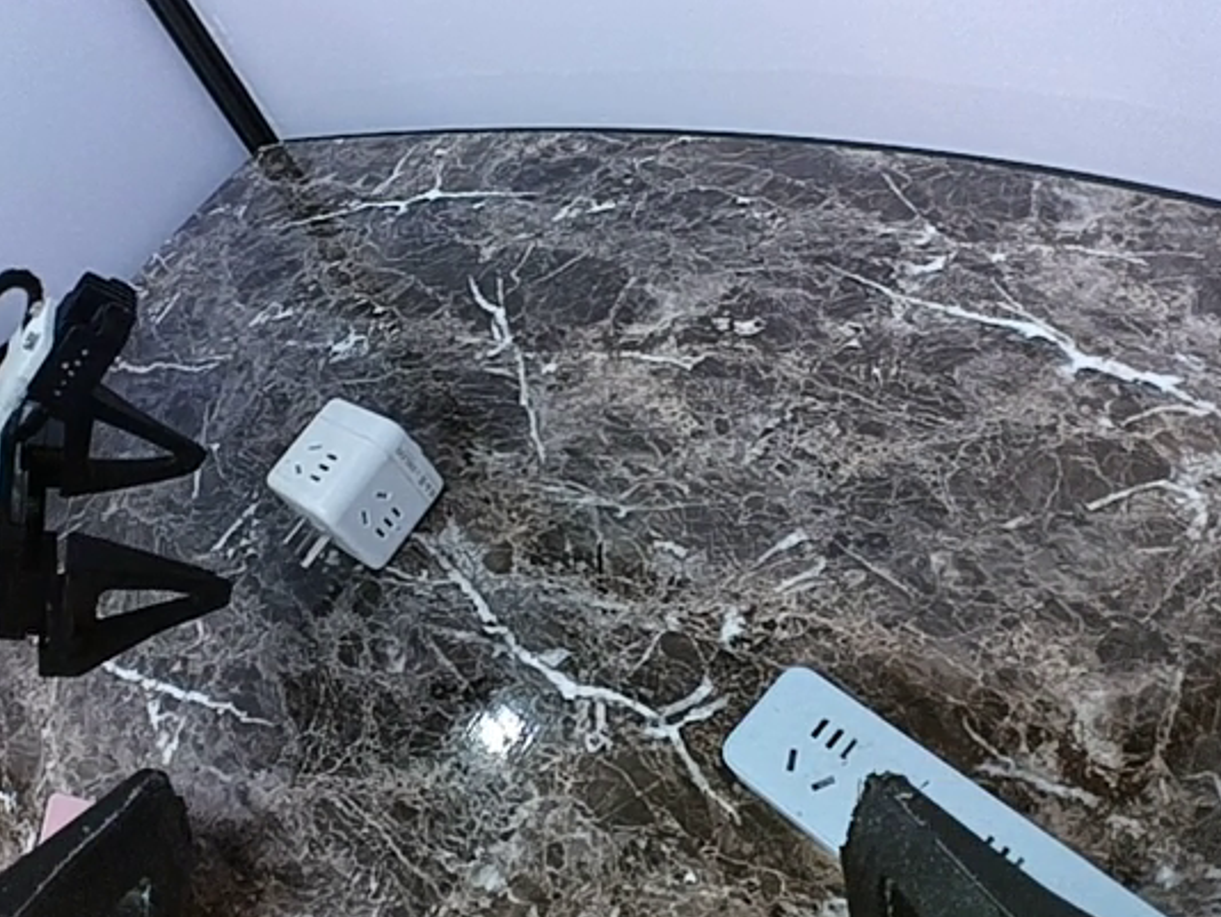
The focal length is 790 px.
will need to grip the white square socket block @ [353, 474], how wide is it
Report lengths in cm. Answer in JSON. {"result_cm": 7.1}
